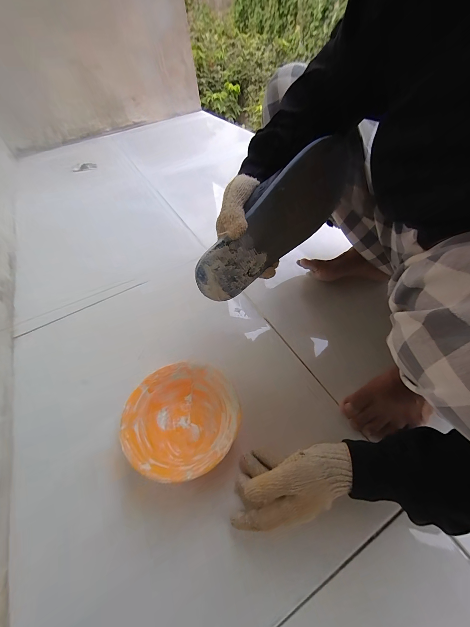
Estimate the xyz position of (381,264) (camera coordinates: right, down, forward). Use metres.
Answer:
(0.275, -0.092, 0.445)

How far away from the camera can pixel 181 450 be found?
0.36 metres

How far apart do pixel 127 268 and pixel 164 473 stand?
514 millimetres

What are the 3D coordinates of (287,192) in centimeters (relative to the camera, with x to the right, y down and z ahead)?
(6.4, -14.7, 29.0)

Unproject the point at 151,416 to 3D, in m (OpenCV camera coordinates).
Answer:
(-0.135, 0.166, 0.384)

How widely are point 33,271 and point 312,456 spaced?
0.80 meters

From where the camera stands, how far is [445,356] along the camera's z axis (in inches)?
4.93

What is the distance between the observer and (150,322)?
60.4cm

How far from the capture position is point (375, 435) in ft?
1.18

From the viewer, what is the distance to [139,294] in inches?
23.76

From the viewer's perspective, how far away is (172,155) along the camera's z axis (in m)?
1.09

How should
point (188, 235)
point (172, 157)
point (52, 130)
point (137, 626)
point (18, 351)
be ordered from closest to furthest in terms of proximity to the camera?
1. point (137, 626)
2. point (18, 351)
3. point (188, 235)
4. point (172, 157)
5. point (52, 130)

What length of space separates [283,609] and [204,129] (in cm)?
168.6

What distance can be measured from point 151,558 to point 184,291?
1.637ft

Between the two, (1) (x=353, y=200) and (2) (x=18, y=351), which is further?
(2) (x=18, y=351)

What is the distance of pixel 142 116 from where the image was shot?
1.45 metres

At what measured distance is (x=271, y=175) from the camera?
0.30 m

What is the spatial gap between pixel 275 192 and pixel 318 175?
60 mm

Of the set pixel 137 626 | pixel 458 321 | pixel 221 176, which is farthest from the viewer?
pixel 221 176

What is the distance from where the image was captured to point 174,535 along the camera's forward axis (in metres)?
0.35

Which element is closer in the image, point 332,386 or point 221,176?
point 332,386

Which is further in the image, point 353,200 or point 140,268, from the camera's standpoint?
point 140,268
